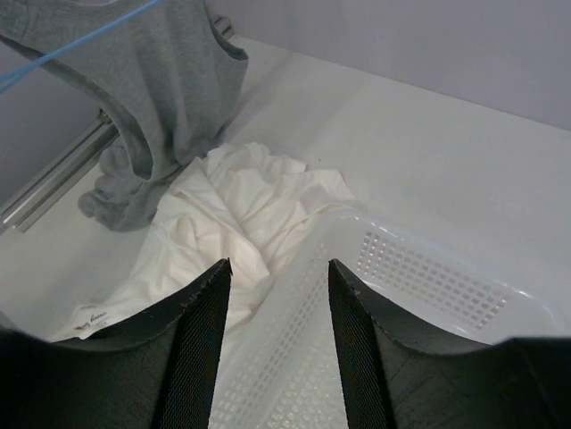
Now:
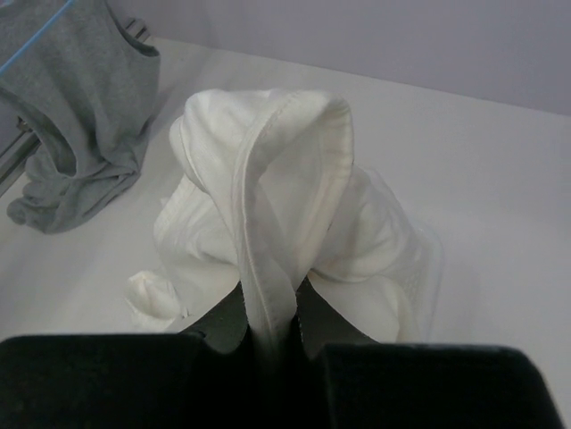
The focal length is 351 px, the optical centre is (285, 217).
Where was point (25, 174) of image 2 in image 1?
[98, 166]
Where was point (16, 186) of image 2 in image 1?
[88, 177]
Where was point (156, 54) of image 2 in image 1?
[245, 57]
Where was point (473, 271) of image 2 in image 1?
out of view
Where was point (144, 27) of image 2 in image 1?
[230, 25]
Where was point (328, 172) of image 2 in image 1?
moved
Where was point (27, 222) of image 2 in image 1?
[95, 217]
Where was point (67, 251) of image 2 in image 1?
[130, 252]
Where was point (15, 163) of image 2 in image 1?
[91, 153]
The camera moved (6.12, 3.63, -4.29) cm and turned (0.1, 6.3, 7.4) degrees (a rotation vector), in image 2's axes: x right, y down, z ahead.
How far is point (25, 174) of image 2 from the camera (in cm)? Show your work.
In image 1: (98, 166)
Lens distortion: small
With the camera's turn undone = (98, 166) rotated by (-0.1, -6.3, -7.4) degrees = (40, 192)
Shift in y = 192 - 174 = 18 px
Pixels from centre = 192 - 217 = -25 px
Depth = (focal length * move down - pixels from centre * move ahead) / shift = (351 * 3.63 - (-25) * (-4.29)) / 18 = (1274.13 - 107.25) / 18 = 1166.88 / 18 = 64.8 cm
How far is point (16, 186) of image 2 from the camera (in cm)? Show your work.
In image 1: (88, 177)
Lens distortion: small
With the camera's turn undone = (88, 177) rotated by (-0.1, -6.3, -7.4) degrees = (30, 205)
Shift in y = 205 - 186 = 19 px
Pixels from centre = 205 - 217 = -12 px
Depth = (focal length * move down - pixels from centre * move ahead) / shift = (351 * 3.63 - (-12) * (-4.29)) / 19 = (1274.13 - 51.48) / 19 = 1222.65 / 19 = 64.4 cm
